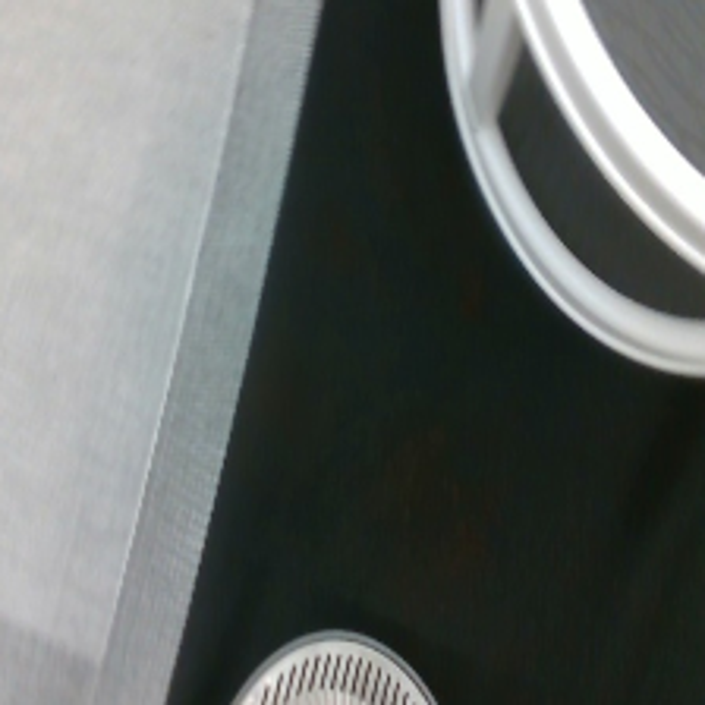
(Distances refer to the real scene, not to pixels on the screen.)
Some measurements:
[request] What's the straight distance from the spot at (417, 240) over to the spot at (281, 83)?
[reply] 108 mm.
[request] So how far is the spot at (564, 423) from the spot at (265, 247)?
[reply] 197 mm.
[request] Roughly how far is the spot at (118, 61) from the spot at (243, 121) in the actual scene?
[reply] 83 mm.
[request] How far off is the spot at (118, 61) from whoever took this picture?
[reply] 488 mm.
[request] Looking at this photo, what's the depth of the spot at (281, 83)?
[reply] 487 mm.
